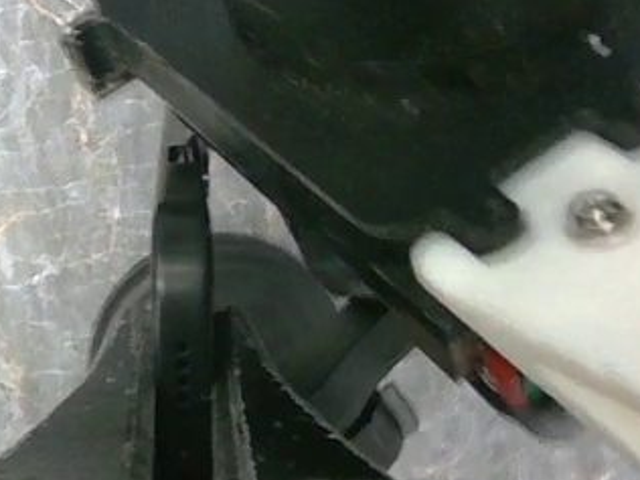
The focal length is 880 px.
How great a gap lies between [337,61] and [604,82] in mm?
29

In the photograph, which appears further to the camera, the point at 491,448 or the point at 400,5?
the point at 491,448

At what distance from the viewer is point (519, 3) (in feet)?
0.321

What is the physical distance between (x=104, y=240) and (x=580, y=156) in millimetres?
291

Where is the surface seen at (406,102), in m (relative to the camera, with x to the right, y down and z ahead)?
(0.010, -0.016, 0.103)

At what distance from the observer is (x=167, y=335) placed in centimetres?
11.0

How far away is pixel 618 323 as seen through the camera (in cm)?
7.9

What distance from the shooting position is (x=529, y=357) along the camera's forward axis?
0.084m

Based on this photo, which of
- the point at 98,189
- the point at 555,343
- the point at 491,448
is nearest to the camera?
the point at 555,343

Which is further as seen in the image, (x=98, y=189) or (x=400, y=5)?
(x=98, y=189)

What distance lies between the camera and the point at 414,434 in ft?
1.379

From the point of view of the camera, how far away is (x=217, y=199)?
0.374m

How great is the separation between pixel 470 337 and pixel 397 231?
0.57 inches

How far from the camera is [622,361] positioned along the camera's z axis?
0.076 m

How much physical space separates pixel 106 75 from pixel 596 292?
0.290ft

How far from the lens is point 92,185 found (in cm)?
35.6

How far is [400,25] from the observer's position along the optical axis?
0.322ft

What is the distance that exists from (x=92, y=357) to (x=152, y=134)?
98mm

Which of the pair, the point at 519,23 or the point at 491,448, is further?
the point at 491,448

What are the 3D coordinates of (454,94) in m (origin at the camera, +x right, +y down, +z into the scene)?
(0.015, -0.017, 0.103)

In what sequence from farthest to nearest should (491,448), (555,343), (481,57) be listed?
1. (491,448)
2. (481,57)
3. (555,343)

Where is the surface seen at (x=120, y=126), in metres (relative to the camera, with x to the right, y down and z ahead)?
(-0.083, -0.047, 0.356)
